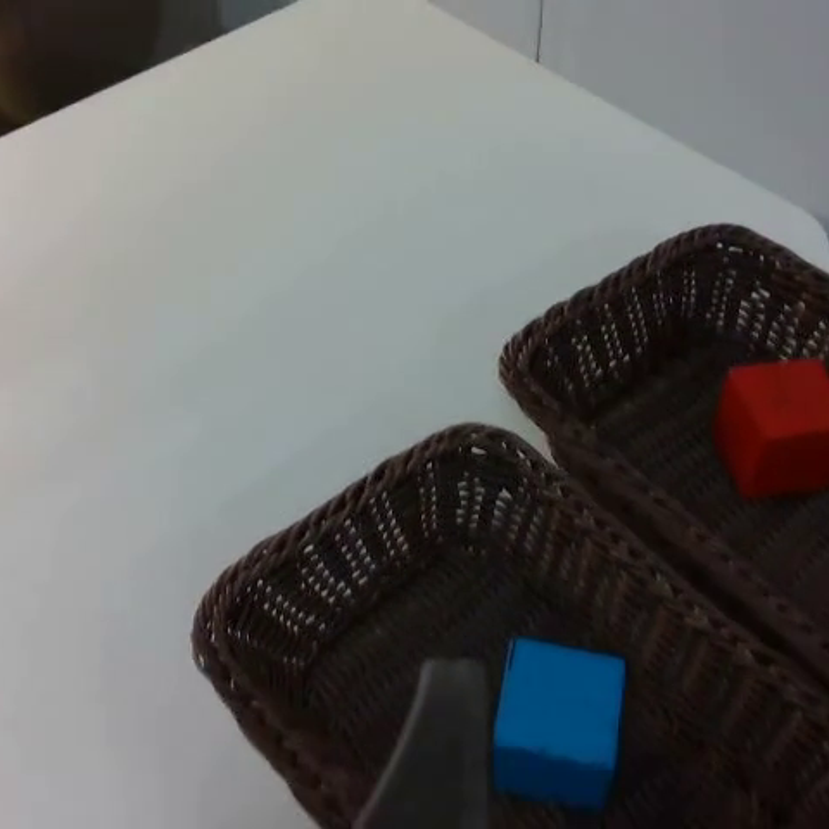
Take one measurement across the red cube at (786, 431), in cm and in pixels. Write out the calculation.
Real size: about 6.7 cm
Edge pixels: (780, 363), (793, 492)
Apparent size = sqrt((793 - 780)^2 + (492 - 363)^2) = 130 px
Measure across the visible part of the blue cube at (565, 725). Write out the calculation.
Real size: about 5.0 cm
Edge pixels: (498, 713), (619, 735)
Apparent size = sqrt((619 - 498)^2 + (735 - 713)^2) = 123 px
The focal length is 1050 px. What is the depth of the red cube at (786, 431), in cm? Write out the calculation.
Distance from the camera = focal length * real size / apparent size = 1050 * 6.7 / 130 = 54.1 cm
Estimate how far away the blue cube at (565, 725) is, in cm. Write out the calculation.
Distance from the camera = focal length * real size / apparent size = 1050 * 5.0 / 123 = 42.7 cm
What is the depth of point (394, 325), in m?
0.678
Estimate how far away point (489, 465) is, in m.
0.533
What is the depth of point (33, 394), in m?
0.650
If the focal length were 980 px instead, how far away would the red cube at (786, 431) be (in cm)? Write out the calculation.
Distance from the camera = focal length * real size / apparent size = 980 * 6.7 / 130 = 50.5 cm
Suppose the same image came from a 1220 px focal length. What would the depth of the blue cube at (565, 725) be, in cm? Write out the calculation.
Distance from the camera = focal length * real size / apparent size = 1220 * 5.0 / 123 = 49.6 cm
